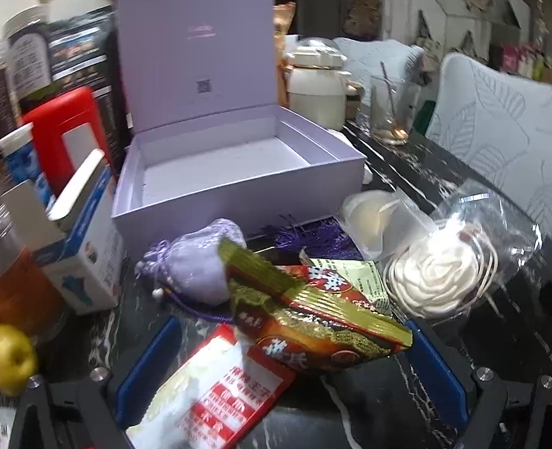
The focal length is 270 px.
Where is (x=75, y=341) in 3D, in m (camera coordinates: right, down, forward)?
(-0.156, 0.086, 0.147)

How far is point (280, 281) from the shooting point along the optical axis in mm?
100

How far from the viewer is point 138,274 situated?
199mm

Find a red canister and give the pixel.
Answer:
(69, 137)

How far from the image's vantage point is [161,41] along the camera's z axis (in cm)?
27.1

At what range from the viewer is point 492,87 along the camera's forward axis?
1.087 ft

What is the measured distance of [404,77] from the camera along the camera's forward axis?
511 millimetres

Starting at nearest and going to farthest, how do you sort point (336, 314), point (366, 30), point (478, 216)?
point (336, 314) → point (478, 216) → point (366, 30)

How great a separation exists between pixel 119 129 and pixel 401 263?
0.393m

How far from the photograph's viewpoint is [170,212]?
0.185 meters

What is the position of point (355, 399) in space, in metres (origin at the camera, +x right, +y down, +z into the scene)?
(0.044, 0.098, 0.121)

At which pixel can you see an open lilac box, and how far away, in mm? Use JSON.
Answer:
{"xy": [221, 189], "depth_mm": 193}

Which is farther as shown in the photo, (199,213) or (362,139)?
(362,139)

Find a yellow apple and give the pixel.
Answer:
(9,358)

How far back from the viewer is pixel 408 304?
15.3 cm

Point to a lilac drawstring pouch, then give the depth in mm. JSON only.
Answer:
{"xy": [199, 267], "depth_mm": 167}

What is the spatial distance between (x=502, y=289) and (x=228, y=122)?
0.399 m

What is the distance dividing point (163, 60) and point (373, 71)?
611 mm

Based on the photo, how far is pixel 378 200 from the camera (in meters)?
0.191

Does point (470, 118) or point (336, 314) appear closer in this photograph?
point (336, 314)

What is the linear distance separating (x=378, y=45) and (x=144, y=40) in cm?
70.3
